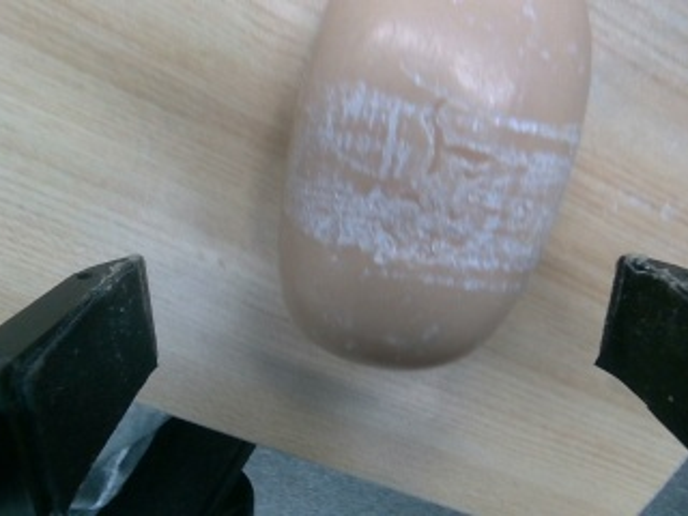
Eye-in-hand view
**Question:** distance camera the surface at [37, 280]
Give it in metres. Round it. Digits only.
**Answer:** 0.12

**Question:** What distance is the surface at [443, 308] from the camera at (metres)? Round it. Digits only.
**Answer:** 0.10

**Question:** Does the surface at [241, 431] appear closer to the camera than the surface at [641, 196] in this picture?
**Answer:** no

**Question:** Give me the direct distance from the surface at [547, 446] to the surface at [676, 63]. Give it in metres. Round it. Digits only.
**Answer:** 0.11

**Question:** i need the depth for the surface at [293, 357]
Give it in metres. Round it. Digits only.
**Answer:** 0.13

**Question:** How far is it from the surface at [241, 431] over to the surface at [293, 357] (metres)? Round it. Digits only.
**Answer:** 0.03

**Question:** How far is the surface at [641, 196] located from the surface at [37, 280] (metres)? Round it. Digits only.
**Answer:** 0.16

**Question:** What is the distance between the camera and the surface at [547, 446] (metres)? Round it. Digits only.
**Answer:** 0.14

